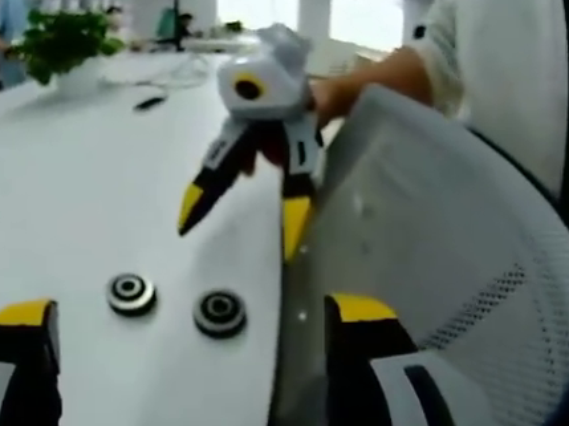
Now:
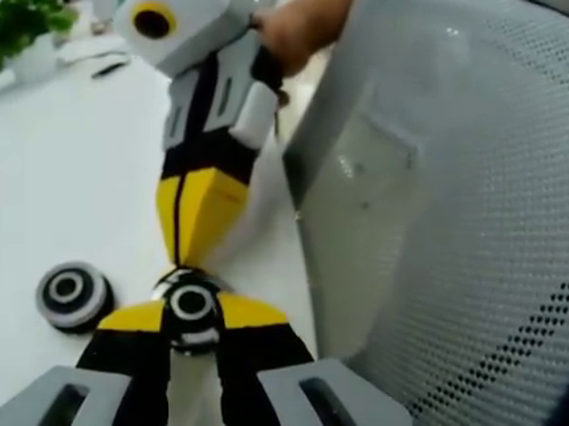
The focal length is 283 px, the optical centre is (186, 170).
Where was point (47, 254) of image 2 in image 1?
[107, 262]
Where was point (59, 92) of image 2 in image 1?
[104, 117]
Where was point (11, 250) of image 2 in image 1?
[77, 256]
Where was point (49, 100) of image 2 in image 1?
[96, 124]
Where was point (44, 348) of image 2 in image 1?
[105, 325]
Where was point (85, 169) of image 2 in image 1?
[134, 200]
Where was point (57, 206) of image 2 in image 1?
[113, 227]
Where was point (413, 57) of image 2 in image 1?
[386, 158]
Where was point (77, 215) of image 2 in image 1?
[129, 237]
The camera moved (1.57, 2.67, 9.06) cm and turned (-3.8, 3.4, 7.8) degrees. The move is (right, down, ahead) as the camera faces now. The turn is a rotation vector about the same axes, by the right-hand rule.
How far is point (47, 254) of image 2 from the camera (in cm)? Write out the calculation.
Match in image 1: (107, 262)
Lens distortion: too large to triangulate
Depth ≈ 17.7 cm
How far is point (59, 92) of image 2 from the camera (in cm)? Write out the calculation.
Match in image 1: (104, 117)
Lens distortion: too large to triangulate
Depth ≈ 54.2 cm
